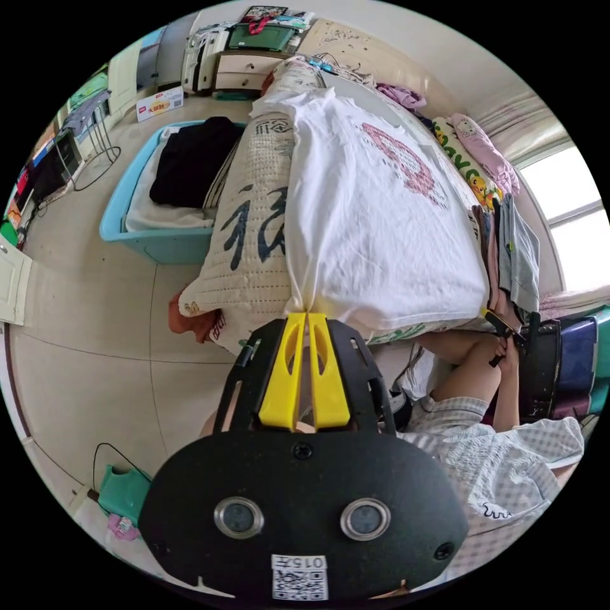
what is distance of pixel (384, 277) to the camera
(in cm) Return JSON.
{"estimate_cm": 19.5}
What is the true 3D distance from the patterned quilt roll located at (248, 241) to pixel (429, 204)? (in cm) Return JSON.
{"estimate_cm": 37.7}
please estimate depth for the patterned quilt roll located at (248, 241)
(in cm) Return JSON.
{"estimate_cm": 16.7}
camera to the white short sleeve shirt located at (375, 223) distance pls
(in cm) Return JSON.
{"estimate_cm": 20.1}
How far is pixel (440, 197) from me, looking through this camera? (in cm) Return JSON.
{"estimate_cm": 33.8}
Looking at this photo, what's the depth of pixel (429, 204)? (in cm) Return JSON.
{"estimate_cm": 28.7}
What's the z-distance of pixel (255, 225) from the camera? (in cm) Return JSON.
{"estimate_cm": 16.8}
